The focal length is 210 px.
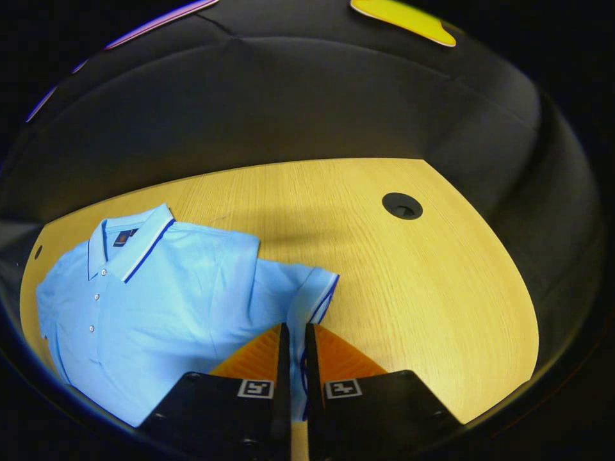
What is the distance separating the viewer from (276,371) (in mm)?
78

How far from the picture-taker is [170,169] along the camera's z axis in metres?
0.263

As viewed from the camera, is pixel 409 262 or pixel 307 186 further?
pixel 307 186

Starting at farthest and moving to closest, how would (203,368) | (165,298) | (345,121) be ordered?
(345,121) > (165,298) > (203,368)

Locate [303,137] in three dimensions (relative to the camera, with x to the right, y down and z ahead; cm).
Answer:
(-0.4, -15.4, 27.1)

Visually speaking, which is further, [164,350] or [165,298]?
[165,298]

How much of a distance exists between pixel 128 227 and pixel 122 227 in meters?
0.018

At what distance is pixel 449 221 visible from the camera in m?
0.221

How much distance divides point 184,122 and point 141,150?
0.288 feet

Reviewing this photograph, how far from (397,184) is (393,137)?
10.0cm

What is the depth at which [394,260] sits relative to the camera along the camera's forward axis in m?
0.187

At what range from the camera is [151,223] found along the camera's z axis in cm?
21.5

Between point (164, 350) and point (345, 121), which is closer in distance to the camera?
point (164, 350)

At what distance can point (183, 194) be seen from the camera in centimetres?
26.5

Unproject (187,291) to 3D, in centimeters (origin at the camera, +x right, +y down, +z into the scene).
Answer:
(-11.4, 6.5, 16.3)

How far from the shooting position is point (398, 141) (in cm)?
29.3

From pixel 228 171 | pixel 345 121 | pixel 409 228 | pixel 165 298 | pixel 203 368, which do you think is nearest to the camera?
pixel 203 368

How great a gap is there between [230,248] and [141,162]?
0.231m

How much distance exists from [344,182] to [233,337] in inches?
9.69

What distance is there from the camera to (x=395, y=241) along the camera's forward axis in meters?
0.203

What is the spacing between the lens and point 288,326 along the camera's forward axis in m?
0.134

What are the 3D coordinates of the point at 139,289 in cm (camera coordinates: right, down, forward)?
(-18.0, 7.2, 15.7)

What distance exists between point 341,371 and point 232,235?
0.179 m
